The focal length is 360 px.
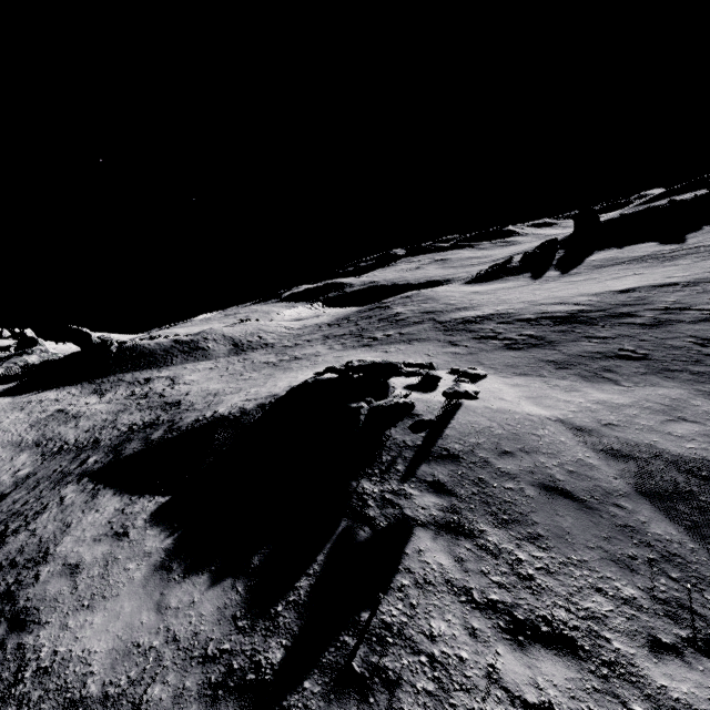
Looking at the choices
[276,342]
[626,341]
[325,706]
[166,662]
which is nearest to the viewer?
[325,706]

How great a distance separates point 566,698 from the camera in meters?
4.27

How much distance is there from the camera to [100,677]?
5.38 m

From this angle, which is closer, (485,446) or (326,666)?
(326,666)

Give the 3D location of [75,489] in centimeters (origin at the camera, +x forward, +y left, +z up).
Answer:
(1184, 930, -449)

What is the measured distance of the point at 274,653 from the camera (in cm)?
507

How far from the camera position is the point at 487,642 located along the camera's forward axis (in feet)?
16.0

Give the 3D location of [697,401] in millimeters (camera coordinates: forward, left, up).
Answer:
(9367, -9031, -1215)

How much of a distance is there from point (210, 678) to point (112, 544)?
16.3ft

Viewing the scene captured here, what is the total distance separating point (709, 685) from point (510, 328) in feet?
49.4

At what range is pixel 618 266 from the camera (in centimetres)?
2969

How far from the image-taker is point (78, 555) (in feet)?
26.9

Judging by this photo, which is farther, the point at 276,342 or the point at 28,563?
the point at 276,342

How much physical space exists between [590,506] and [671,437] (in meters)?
3.08

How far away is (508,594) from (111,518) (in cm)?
959

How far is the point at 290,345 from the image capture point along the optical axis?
101ft

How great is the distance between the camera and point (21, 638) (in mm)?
6324

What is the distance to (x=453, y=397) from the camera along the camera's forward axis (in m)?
9.13

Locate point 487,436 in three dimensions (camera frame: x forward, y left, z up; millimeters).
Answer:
(9273, -3463, -2130)

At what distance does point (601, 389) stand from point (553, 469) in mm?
4348

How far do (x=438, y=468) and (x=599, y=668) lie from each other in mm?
4280

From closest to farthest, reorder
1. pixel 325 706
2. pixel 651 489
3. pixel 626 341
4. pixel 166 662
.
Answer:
pixel 325 706
pixel 166 662
pixel 651 489
pixel 626 341

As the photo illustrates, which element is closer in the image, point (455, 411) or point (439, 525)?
point (439, 525)
